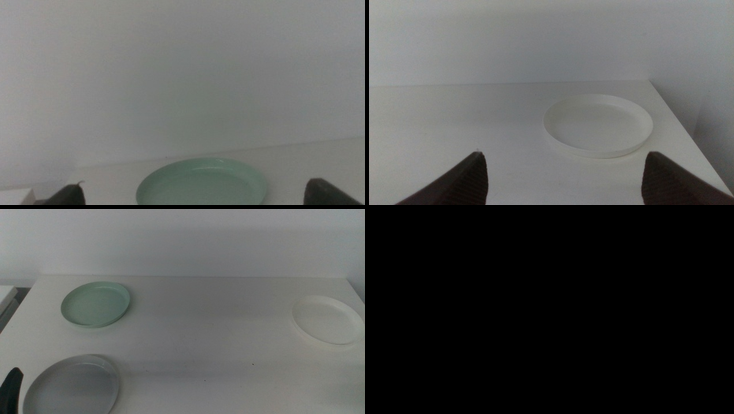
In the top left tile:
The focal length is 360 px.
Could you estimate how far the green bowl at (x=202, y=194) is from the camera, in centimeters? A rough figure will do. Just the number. 53
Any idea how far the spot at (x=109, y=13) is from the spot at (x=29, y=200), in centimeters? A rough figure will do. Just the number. 33
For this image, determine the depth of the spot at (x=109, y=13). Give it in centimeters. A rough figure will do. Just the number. 59
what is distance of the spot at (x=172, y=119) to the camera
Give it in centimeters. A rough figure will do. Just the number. 65
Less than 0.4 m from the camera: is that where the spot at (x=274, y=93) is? no
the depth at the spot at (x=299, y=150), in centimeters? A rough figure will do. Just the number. 64
